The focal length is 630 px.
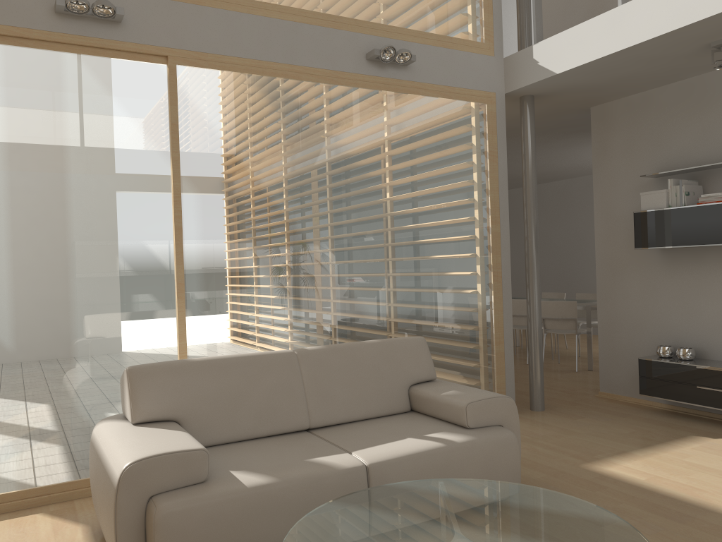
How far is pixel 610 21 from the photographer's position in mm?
4332

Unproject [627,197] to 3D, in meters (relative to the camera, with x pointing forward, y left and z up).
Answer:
(5.54, -2.36, 0.65)

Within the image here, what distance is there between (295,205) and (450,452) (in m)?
2.07

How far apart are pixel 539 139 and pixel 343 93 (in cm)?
356

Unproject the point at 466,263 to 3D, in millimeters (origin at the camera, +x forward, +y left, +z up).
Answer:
(5045, -851, 60)

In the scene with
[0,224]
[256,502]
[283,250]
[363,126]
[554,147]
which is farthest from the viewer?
[554,147]

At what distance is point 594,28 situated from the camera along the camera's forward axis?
4.45m

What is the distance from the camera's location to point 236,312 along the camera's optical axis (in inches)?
162

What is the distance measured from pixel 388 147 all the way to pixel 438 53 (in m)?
0.91

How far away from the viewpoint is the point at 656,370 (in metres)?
5.01

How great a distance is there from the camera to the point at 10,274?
350 centimetres

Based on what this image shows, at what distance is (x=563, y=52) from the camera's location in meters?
4.71

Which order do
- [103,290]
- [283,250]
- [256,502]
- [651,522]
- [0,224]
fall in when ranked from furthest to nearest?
[283,250] → [103,290] → [0,224] → [651,522] → [256,502]

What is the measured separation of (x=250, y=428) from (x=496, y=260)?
2781mm

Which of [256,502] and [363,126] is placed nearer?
[256,502]

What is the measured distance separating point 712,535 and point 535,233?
291cm

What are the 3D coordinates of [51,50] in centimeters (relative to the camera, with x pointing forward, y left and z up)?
(362, 179, 127)

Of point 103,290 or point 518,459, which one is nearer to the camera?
point 518,459

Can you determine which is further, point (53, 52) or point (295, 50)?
point (295, 50)

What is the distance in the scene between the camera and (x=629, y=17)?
420 centimetres

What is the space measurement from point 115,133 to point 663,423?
4.43 m

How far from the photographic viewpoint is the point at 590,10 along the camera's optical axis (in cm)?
581

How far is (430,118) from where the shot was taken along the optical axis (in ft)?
16.0
